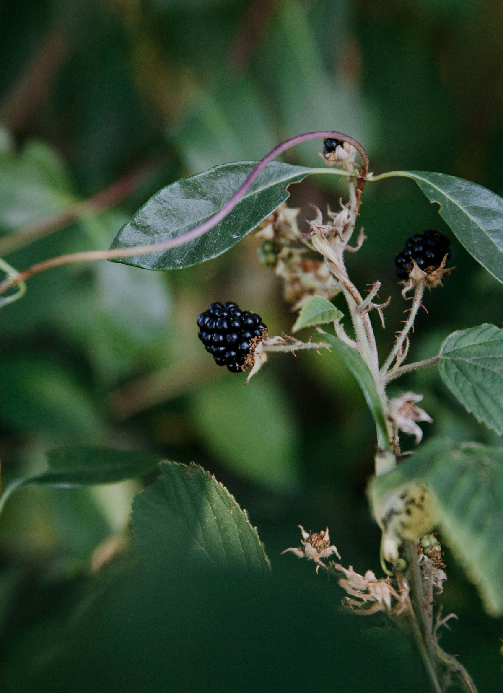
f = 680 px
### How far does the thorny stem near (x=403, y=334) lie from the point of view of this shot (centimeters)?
about 15.3 cm

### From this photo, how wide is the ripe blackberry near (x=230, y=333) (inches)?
about 0.6 in

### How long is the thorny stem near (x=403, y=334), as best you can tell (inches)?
about 0.9 in

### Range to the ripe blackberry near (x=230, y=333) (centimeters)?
about 17.1 cm

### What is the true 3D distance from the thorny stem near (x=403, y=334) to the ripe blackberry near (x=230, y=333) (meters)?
about 0.043 m

